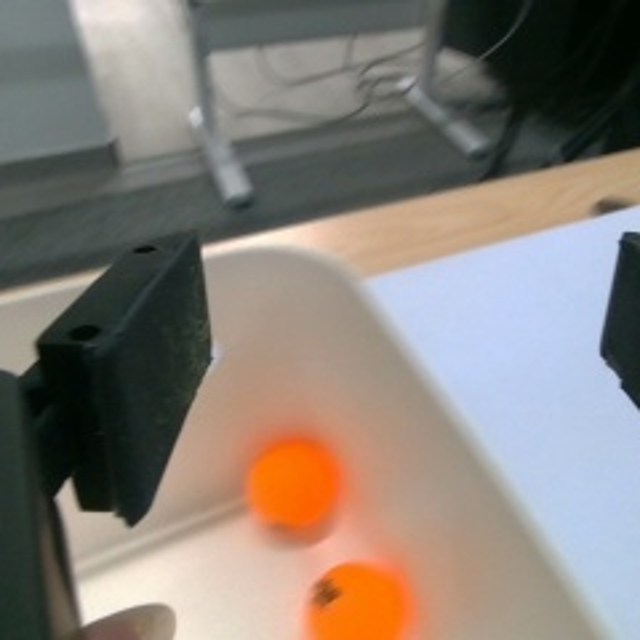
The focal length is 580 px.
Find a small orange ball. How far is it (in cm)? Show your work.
Position in the image: (294, 473)
Opposite edges: (249, 471), (336, 496)
Size in pixels = sqrt((336 - 249)**2 + (496 - 471)**2) = 91 px
True size ~ 4.3 cm
Distance from the camera = focal length * true size / size in pixels = 580 * 4.3 / 91 = 27.4 cm
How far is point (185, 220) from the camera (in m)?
1.513
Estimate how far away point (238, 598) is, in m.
0.259
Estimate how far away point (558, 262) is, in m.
0.443
